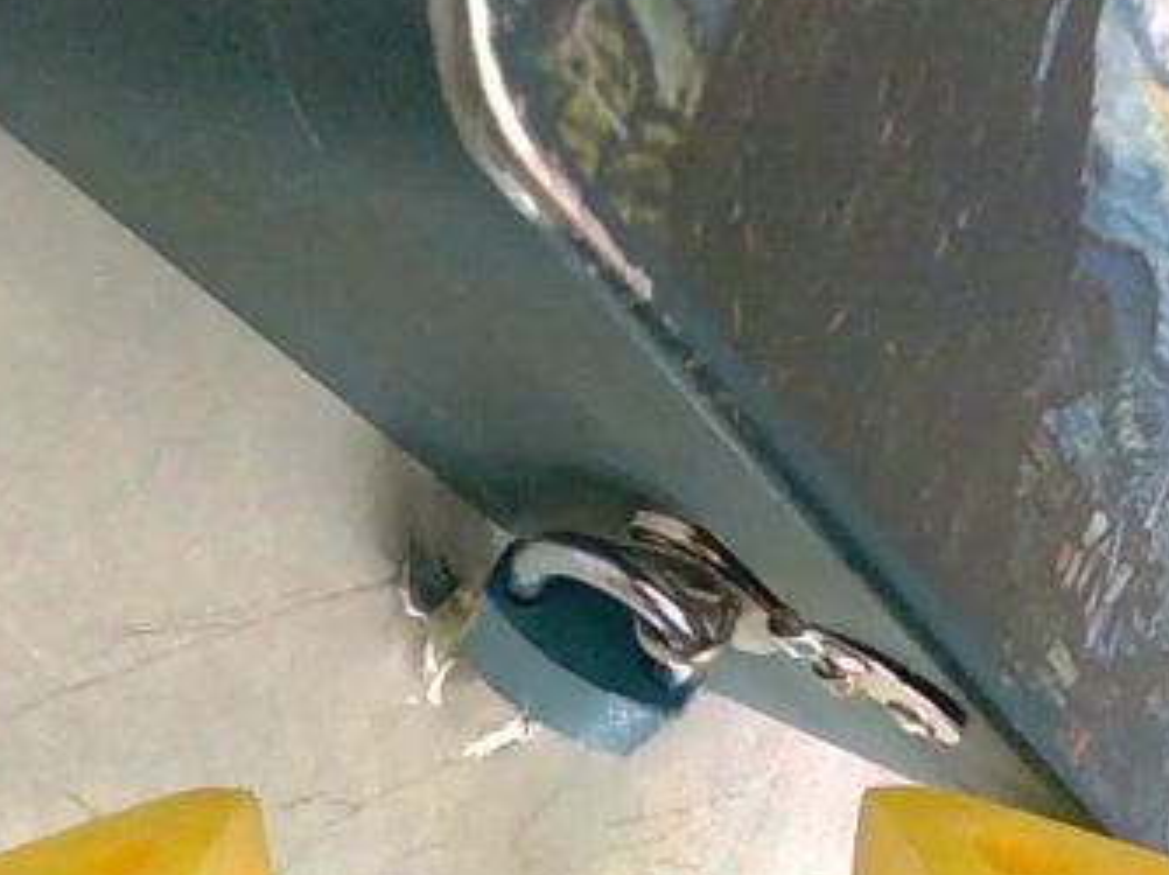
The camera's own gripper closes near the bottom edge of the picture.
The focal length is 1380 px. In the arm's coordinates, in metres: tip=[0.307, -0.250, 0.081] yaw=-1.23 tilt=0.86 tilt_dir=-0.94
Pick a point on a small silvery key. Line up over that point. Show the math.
Small silvery key: at (435, 603)
Going straight down, the gripper lands at: (83, 603)
Offset right in the picture ≈ 0.045 m
Offset up in the picture ≈ -0.015 m
Picture right, in the arm's axes = (cos(yaw), sin(yaw)) = (cos(-1.23), sin(-1.23)) = (0.334, -0.942)
Picture up, in the arm's axes = (-sin(yaw), cos(yaw)) = (0.942, 0.334)
Move = offset right × picture right + offset up × picture up = 0.045 × (0.334, -0.942) + (-0.015) × (0.942, 0.334) = (0.001, -0.047) m
Goal = tip + move = (0.307, -0.250) + (0.001, -0.047) = (0.308, -0.297) m
Distance to move = √(0.001² + (-0.047)²) = 0.047 m
Lined up already (within 0.02 m)? 0.047 ≥ 0.02, so no
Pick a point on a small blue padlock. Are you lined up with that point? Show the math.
Small blue padlock: at (575, 649)
Going straight down, the gripper lands at: (83, 603)
Offset right in the picture ≈ 0.038 m
Offset up in the picture ≈ -0.009 m
Picture right, in the arm's axes = (cos(yaw), sin(yaw)) = (cos(-1.23), sin(-1.23)) = (0.334, -0.942)
Picture up, in the arm's axes = (-sin(yaw), cos(yaw)) = (0.942, 0.334)
Move = offset right × picture right + offset up × picture up = 0.038 × (0.334, -0.942) + (-0.009) × (0.942, 0.334) = (0.004, -0.039) m
Goal = tip + move = (0.307, -0.250) + (0.004, -0.039) = (0.311, -0.289) m
Distance to move = √(0.004² + (-0.039)²) = 0.039 m
Lined up (within 0.02 m)? 0.039 ≥ 0.02, so no
